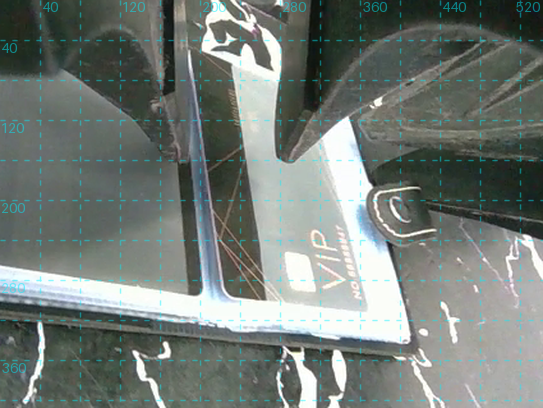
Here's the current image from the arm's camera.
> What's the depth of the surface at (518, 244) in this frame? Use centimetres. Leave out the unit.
28.9
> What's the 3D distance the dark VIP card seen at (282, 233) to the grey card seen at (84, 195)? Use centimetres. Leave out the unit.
6.6
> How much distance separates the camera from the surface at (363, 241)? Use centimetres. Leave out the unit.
20.1
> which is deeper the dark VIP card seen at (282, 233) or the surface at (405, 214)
surface at (405, 214)
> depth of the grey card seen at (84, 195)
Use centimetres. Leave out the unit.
13.7
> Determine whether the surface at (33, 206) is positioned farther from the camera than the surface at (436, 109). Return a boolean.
False
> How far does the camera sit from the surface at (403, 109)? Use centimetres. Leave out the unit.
20.1
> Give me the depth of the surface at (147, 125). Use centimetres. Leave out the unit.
11.4
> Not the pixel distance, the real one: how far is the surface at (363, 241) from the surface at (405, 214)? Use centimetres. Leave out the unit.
2.0
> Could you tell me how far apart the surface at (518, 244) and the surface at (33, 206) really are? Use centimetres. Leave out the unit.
24.2
